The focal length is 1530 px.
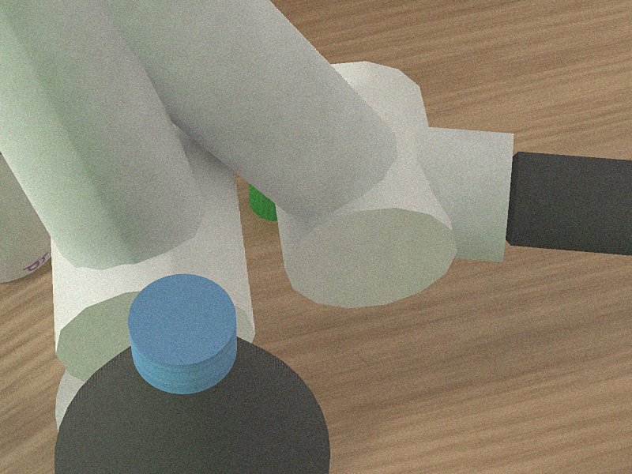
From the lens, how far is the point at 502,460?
0.750 meters

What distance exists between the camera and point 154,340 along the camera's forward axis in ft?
1.378

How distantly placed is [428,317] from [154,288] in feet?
1.254

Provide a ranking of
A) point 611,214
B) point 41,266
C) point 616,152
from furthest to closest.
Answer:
point 616,152
point 41,266
point 611,214

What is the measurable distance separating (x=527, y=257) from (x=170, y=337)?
0.429 meters

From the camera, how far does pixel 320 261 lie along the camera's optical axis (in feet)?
2.248

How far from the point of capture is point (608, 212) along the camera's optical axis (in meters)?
0.680

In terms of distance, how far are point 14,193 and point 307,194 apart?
17.5 cm

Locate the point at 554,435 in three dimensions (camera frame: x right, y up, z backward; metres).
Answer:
(0.118, -0.099, -0.758)

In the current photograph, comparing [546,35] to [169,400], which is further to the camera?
[546,35]

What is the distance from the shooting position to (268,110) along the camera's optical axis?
1.902ft

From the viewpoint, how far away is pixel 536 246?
700 millimetres

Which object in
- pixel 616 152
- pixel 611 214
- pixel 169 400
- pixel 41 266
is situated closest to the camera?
pixel 169 400

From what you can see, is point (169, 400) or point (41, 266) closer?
point (169, 400)

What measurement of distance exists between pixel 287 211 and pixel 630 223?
0.153m

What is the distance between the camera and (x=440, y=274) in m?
0.707

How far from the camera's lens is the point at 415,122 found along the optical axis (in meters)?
0.701

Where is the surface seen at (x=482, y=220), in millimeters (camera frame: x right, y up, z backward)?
(74, 7, -680)

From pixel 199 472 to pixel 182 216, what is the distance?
0.509 ft

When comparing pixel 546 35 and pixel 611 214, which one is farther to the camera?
pixel 546 35

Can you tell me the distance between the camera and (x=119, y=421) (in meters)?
0.448

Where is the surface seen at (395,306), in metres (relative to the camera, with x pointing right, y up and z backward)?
(0.042, -0.037, -0.800)

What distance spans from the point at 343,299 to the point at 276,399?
0.252 metres
